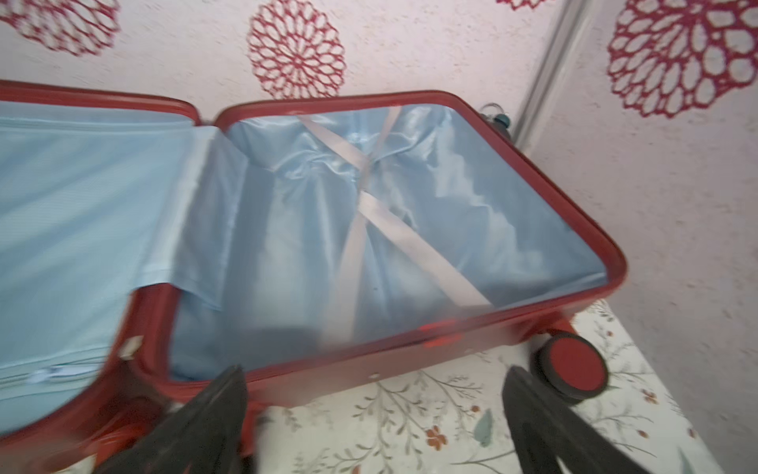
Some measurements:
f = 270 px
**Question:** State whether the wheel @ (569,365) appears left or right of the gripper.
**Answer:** Right.

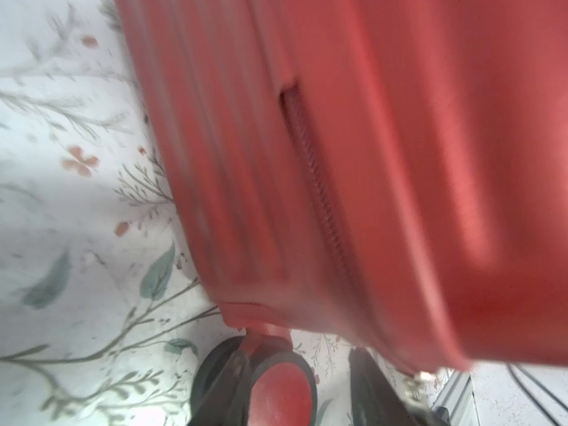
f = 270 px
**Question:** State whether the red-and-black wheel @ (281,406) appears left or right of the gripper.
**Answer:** Left.

